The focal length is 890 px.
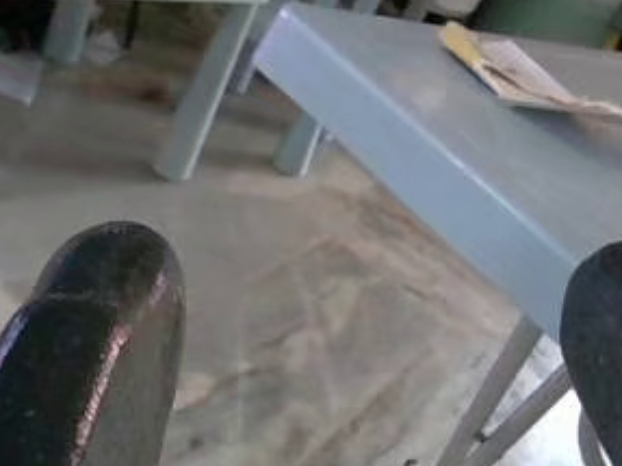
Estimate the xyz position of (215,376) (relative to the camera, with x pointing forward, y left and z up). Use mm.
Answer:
(1310, 140, -209)

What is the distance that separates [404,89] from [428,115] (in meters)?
0.027

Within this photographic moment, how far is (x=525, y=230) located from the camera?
438 millimetres

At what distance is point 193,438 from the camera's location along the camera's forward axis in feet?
3.935

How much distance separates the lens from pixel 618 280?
0.320ft

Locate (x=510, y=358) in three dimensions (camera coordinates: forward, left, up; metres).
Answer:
(0.851, -0.192, -0.120)

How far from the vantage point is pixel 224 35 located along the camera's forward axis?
4.978ft

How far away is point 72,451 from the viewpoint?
0.209 feet

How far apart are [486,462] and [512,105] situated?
455 millimetres

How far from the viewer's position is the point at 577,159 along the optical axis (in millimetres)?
544

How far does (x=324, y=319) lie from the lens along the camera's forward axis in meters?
1.537

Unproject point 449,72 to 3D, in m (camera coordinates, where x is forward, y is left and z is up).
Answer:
(0.572, -0.091, 0.106)

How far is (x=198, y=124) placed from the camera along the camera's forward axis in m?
1.612

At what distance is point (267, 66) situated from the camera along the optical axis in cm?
54.4
